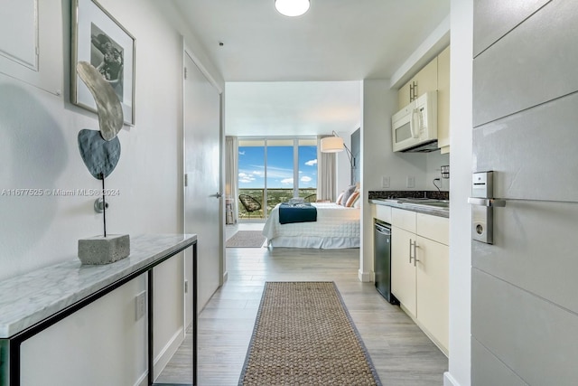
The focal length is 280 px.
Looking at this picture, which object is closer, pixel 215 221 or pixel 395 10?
pixel 395 10

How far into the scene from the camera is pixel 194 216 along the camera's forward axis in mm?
2170

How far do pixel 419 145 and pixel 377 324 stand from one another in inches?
61.4

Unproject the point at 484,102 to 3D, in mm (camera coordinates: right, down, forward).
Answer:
(747, -345, 1062)

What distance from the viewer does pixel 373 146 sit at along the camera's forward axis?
3.06 metres

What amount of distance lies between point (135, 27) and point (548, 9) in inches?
64.3

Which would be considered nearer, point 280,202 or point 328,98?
point 328,98

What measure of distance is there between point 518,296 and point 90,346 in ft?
5.02

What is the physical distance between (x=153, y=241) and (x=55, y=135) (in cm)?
54

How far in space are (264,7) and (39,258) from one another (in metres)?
1.80

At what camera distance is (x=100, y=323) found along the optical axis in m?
1.13

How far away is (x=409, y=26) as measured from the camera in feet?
6.74

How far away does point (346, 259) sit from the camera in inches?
157

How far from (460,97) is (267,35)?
150cm

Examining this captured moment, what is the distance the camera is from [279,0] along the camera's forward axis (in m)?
1.68

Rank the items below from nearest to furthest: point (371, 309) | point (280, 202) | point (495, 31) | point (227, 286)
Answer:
1. point (495, 31)
2. point (371, 309)
3. point (227, 286)
4. point (280, 202)

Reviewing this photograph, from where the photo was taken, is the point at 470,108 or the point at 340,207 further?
the point at 340,207

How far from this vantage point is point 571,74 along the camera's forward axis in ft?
2.28

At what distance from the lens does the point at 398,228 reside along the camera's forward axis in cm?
233

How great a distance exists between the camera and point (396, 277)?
239 cm

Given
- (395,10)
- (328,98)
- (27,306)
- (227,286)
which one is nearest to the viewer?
(27,306)

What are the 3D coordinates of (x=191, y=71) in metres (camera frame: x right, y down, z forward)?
(-0.75, -0.93, 2.14)

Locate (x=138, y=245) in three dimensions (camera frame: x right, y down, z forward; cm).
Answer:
(-63, 22, 116)
